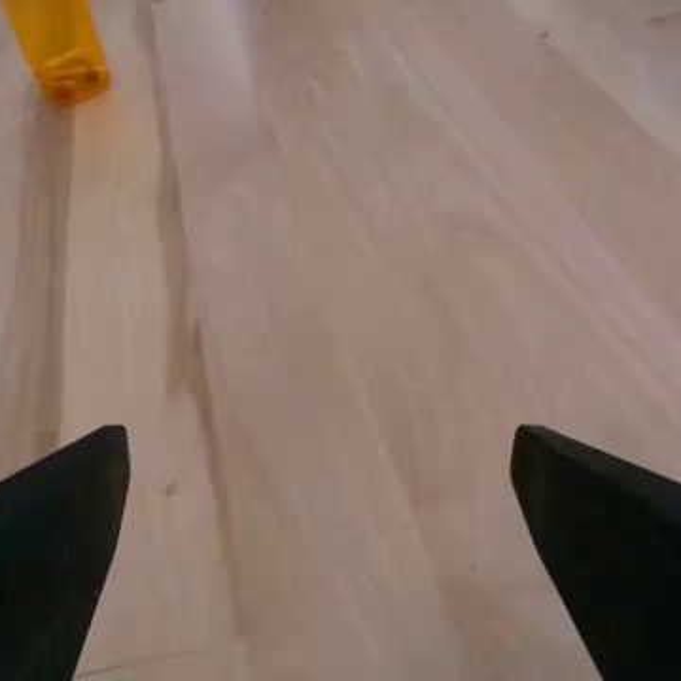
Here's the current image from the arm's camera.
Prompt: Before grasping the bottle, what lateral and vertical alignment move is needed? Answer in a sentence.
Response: For a straight-on approach to the bottle, shift the end effector 11.2 cm left and 9.2 cm up.

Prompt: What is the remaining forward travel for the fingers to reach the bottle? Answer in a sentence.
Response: In the pointing direction, the distance still to close between the jaws and the bottle is 23.3 cm.

